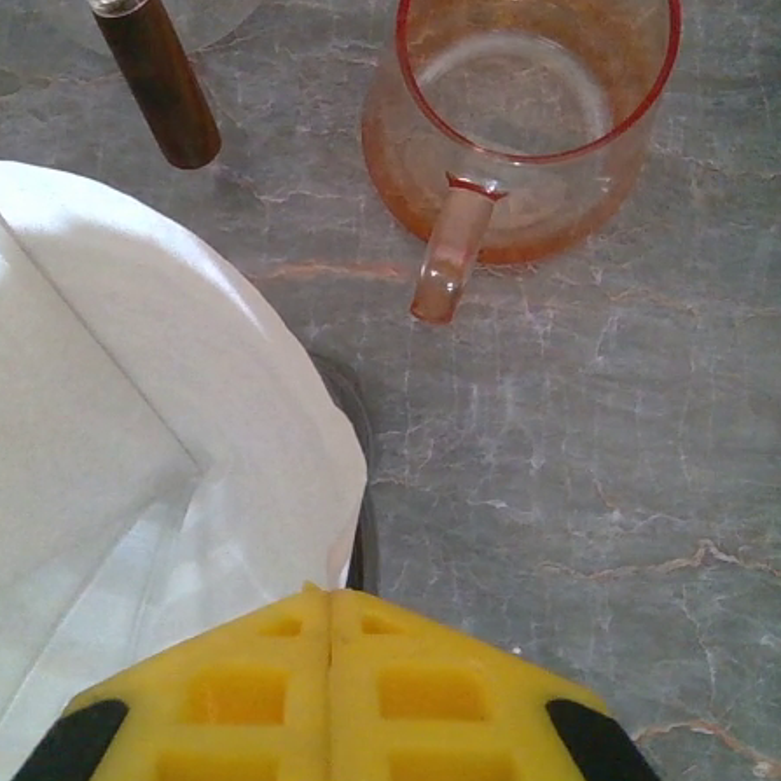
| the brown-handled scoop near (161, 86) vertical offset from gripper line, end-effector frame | up by 0.06 metres |
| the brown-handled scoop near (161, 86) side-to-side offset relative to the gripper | left by 0.06 metres |
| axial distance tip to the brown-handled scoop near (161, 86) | 0.17 metres |
